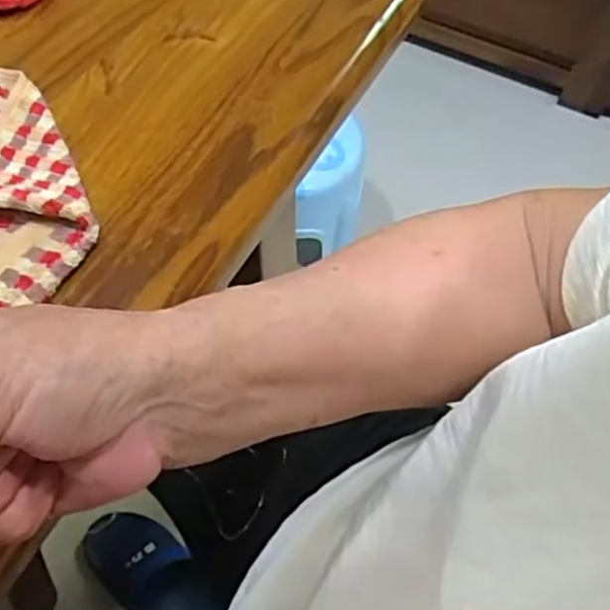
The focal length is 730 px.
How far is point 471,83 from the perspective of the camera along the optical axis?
171.7cm

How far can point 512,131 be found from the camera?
1.683 meters

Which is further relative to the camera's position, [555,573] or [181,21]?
[181,21]

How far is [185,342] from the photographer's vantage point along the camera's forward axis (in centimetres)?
25.1

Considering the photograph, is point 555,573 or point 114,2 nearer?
point 555,573

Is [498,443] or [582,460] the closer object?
[582,460]

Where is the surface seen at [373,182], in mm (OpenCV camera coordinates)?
(138, -253, 1509)

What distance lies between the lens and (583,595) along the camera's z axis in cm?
21.9

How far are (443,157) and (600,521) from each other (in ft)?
4.833

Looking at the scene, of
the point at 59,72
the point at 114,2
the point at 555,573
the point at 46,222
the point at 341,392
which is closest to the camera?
the point at 555,573

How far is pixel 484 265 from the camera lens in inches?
12.54

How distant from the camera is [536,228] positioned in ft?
1.111

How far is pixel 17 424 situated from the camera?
0.714ft

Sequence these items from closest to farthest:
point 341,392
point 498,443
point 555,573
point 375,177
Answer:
point 555,573, point 498,443, point 341,392, point 375,177

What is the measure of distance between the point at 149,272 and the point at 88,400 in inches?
6.84

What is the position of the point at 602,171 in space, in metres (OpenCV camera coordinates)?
(0.650, -0.299, 1.672)

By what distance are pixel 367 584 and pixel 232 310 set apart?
130mm

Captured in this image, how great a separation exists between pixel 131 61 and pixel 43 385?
12.89 inches

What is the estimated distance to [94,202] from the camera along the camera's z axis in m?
0.406

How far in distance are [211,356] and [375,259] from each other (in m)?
0.093

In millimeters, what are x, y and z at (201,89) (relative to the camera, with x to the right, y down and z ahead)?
(-69, -144, 471)

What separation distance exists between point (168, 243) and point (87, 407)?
189mm

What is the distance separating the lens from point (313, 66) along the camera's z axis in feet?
1.648
